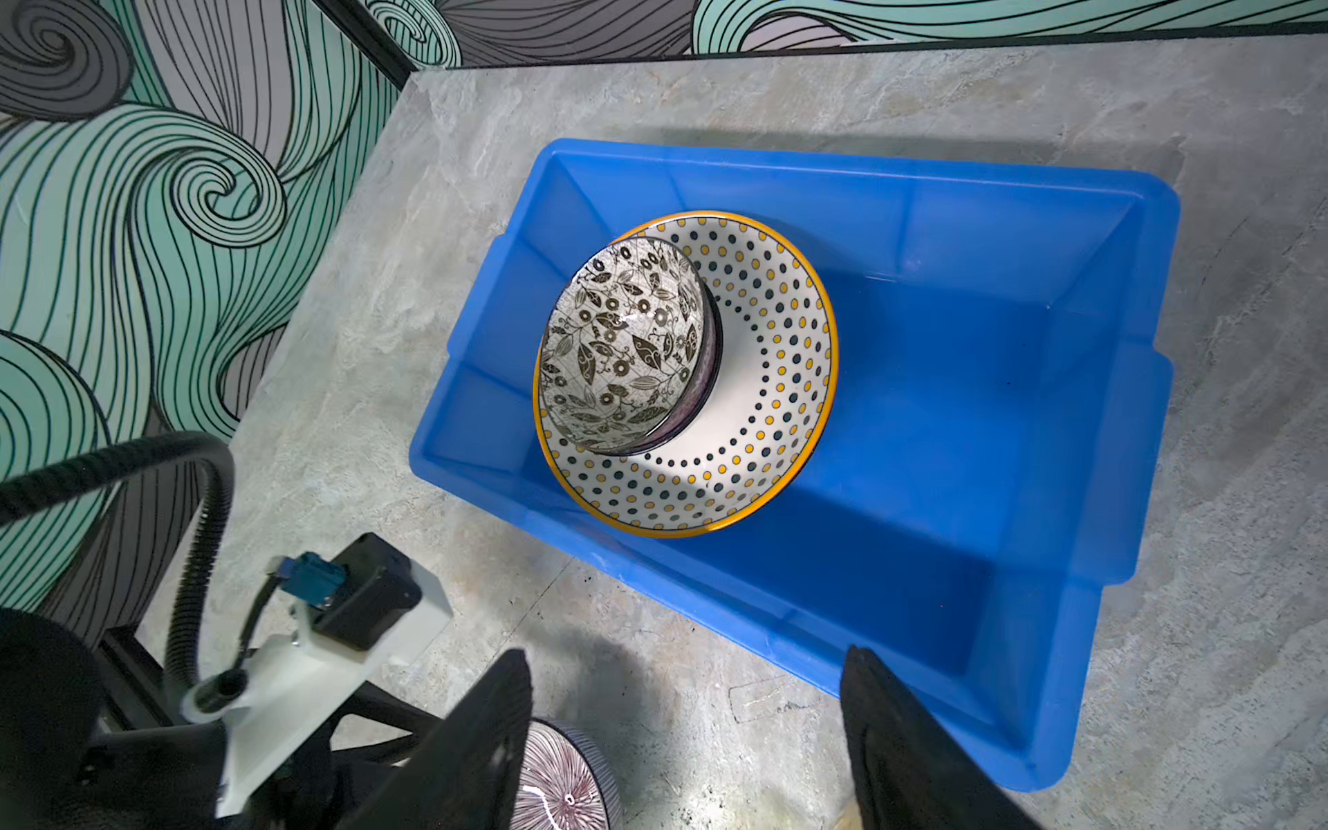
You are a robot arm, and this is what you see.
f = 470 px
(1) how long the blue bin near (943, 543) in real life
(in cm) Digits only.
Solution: 37.2
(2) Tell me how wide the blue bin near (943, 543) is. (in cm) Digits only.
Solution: 23.8
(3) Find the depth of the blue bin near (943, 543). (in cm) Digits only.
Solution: 27.2
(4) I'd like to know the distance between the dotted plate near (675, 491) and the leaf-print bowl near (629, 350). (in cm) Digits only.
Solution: 9.3
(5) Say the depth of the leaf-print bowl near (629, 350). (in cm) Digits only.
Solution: 31.4
